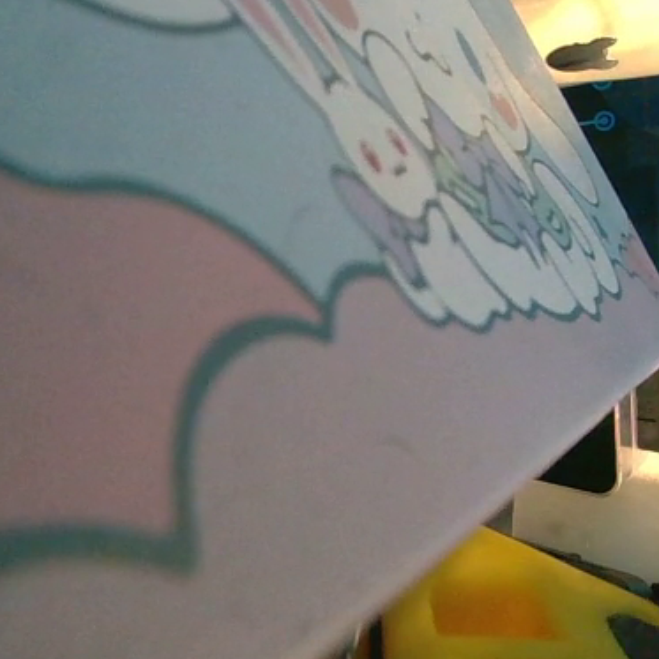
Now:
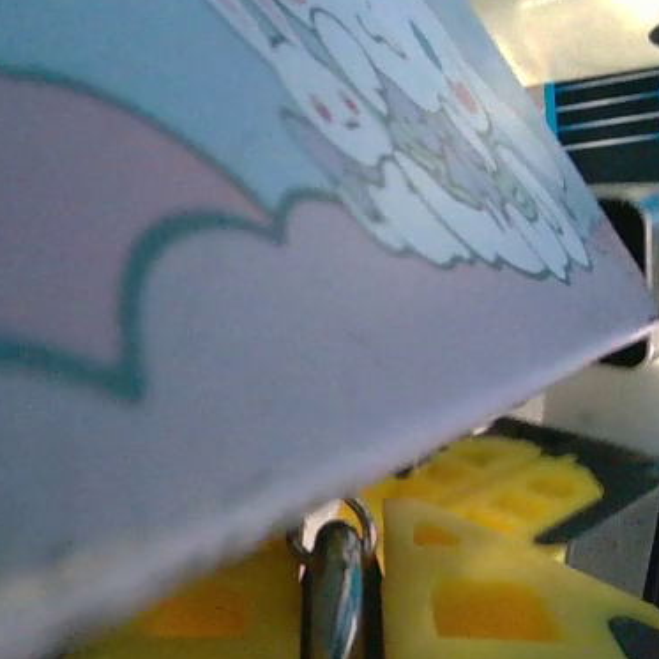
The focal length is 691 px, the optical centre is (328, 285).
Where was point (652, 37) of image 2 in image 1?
[548, 62]
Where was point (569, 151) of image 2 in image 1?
hidden
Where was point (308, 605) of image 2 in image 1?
moved
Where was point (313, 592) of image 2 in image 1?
moved
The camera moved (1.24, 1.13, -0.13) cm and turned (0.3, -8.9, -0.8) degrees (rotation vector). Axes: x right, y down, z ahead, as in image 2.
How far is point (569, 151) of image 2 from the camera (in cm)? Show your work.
In image 1: hidden, so can't triangulate
Depth ~ 63.9 cm
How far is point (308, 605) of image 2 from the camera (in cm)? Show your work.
In image 1: it moved, so can't triangulate
Depth ~ 6.5 cm
